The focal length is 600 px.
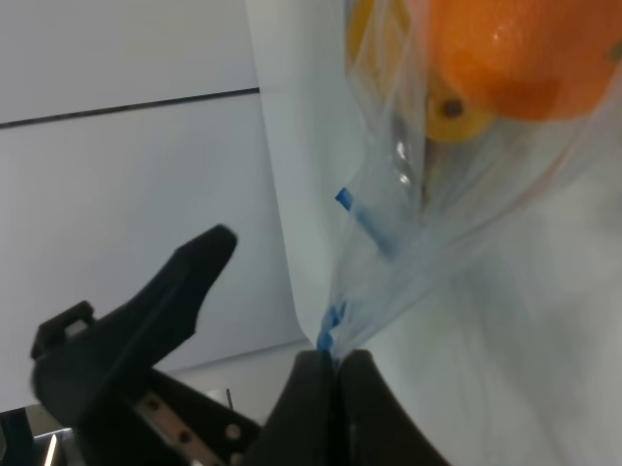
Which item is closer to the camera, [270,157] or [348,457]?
[348,457]

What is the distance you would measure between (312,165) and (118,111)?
0.931 feet

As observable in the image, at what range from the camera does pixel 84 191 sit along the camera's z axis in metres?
0.738

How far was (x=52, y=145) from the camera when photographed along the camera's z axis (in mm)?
718

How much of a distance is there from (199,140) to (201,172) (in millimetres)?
40

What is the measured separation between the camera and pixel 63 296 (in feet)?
2.499

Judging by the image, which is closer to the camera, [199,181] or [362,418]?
[362,418]

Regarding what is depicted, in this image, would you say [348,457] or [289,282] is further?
[289,282]

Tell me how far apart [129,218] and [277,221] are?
7.39 inches

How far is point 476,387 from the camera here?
1.092 ft

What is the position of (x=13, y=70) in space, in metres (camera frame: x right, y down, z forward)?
(-0.333, -0.182, 0.686)

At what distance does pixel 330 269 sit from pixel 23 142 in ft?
1.305

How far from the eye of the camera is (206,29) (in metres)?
0.721

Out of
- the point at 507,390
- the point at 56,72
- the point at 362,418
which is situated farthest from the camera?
the point at 56,72

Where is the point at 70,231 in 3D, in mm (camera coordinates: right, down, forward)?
(-294, -1, 745)

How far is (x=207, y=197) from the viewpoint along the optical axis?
0.773 meters

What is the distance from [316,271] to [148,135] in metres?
0.272

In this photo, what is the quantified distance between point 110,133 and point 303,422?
698 mm

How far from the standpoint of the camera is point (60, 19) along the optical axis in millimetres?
684

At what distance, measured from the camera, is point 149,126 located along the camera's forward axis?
736 mm

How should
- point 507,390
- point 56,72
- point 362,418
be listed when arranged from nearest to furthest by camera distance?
point 362,418, point 507,390, point 56,72

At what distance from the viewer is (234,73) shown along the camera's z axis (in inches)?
29.15

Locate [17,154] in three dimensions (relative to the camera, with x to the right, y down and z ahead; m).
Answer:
(-0.342, -0.091, 0.712)
